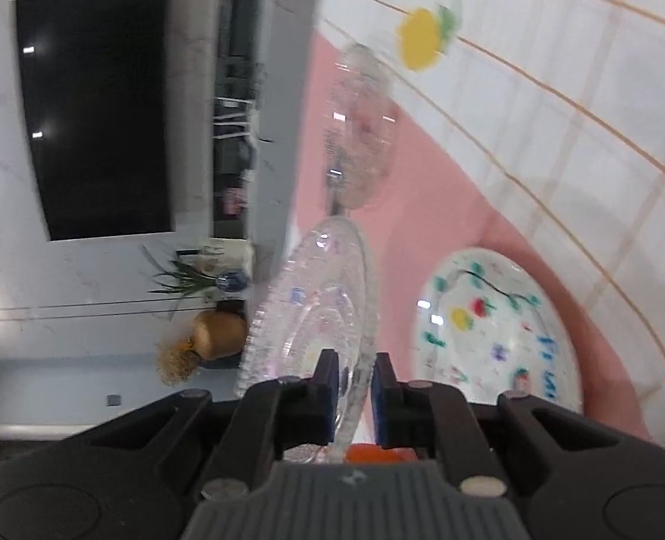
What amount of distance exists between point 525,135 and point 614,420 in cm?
14.0

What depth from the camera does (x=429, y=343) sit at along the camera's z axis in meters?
0.281

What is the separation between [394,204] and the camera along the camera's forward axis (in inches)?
13.48

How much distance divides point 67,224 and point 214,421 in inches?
86.83

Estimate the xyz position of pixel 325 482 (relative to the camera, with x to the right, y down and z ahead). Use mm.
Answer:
(-1, 30, 58)

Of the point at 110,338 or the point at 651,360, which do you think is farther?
the point at 110,338

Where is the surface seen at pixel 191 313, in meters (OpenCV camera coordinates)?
(-0.861, 0.264, 2.585)

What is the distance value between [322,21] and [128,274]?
7.017ft

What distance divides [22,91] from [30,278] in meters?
1.150

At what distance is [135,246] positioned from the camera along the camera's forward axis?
216.7cm

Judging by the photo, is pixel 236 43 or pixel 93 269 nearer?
pixel 236 43

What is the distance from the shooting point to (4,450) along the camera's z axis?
2182 millimetres

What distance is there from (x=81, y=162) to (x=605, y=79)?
6.658 feet

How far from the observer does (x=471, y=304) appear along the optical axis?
23.7 centimetres

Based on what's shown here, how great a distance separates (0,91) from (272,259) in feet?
5.192

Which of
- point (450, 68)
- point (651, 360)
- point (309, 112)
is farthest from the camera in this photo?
point (309, 112)

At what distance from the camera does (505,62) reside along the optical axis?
0.198 m

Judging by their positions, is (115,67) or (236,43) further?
(236,43)

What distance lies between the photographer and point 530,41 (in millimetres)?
178

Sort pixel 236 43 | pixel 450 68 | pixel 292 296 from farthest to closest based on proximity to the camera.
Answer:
pixel 236 43
pixel 450 68
pixel 292 296

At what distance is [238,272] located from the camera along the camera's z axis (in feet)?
7.605

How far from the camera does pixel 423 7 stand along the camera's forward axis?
0.265 m

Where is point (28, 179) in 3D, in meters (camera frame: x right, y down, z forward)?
(-1.489, -0.425, 1.737)
